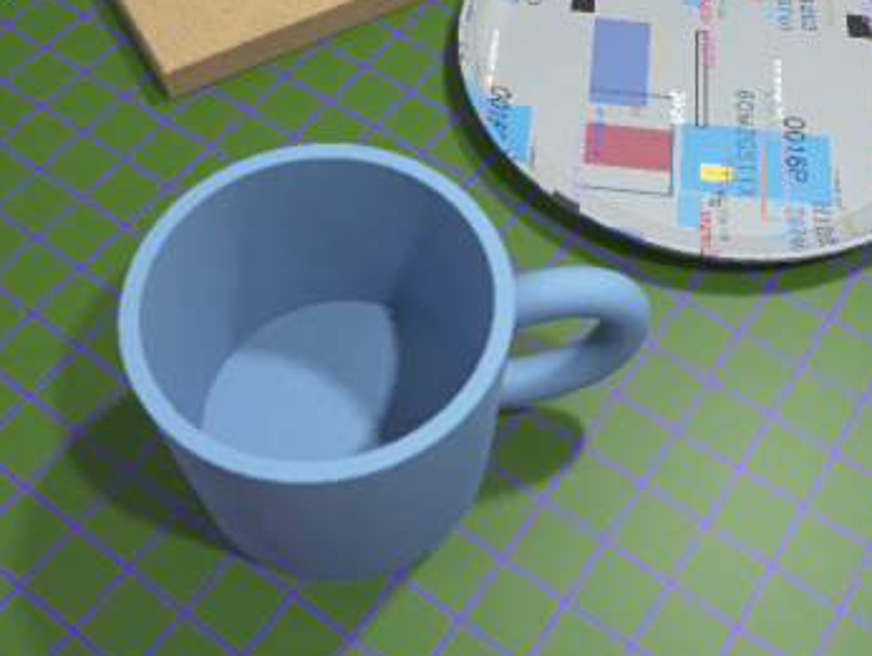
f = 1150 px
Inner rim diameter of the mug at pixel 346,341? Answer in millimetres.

64mm.

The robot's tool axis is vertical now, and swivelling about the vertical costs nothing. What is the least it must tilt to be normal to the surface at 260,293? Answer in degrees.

87°.

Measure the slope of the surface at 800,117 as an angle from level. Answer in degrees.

0°.

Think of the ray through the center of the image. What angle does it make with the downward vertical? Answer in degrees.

30°.

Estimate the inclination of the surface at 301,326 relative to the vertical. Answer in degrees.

89°.

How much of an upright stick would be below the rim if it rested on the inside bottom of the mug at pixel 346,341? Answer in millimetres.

50mm.

